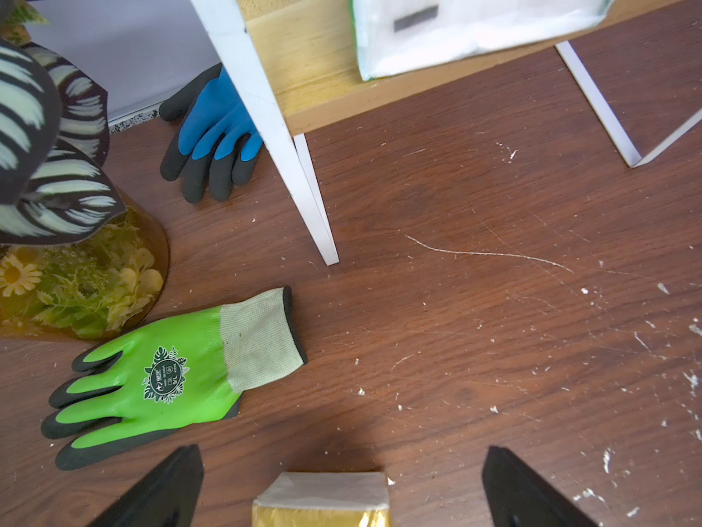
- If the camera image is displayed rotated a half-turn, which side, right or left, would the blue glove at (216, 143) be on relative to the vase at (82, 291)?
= left
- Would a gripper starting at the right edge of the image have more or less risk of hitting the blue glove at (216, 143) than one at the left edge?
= less
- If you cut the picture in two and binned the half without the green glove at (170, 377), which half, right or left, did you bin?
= right
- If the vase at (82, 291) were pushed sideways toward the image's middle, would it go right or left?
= right
